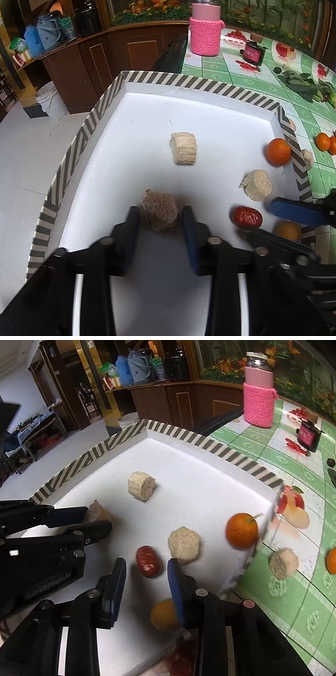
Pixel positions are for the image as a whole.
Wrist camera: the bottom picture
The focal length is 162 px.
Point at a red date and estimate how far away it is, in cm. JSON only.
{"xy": [148, 562], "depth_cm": 12.7}
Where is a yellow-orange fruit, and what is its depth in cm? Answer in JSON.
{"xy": [163, 615], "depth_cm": 9.6}
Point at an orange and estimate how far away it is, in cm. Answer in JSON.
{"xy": [242, 531], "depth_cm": 11.4}
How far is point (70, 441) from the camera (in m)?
2.65
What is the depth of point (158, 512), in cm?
16.7
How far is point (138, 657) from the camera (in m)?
0.09
